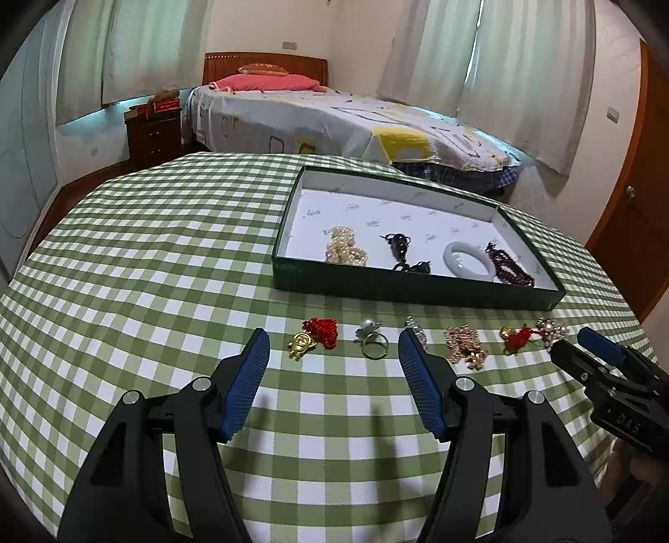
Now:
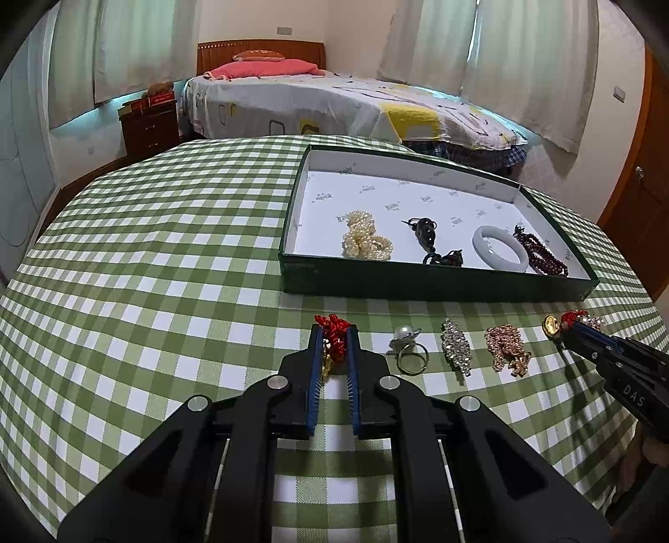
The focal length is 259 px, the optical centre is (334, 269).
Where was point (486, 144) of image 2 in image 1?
[477, 166]
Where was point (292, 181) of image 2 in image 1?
[286, 197]
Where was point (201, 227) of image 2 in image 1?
[207, 233]
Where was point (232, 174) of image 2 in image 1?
[235, 188]
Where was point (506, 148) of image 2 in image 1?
[498, 170]
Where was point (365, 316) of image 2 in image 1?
[339, 311]
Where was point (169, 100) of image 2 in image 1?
[175, 107]
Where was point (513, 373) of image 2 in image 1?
[469, 366]
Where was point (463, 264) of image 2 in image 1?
[430, 273]
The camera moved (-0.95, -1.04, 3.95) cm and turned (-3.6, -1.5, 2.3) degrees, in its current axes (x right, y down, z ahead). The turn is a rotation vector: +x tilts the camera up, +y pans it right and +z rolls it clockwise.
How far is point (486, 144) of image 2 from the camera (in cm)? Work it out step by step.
Same point in image 1: (477, 166)
Lens distortion: too large to triangulate
Depth by eye ≈ 84.5 cm
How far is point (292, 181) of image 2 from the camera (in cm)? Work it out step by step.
Same point in image 1: (286, 197)
Lens distortion: small
With the camera's turn undone = (286, 197) rotated by (3.6, 1.5, -2.3) degrees = (289, 181)
Disparity in x = 289 - 292 = -3 px, too small to triangulate
Depth by eye ≈ 29.1 cm
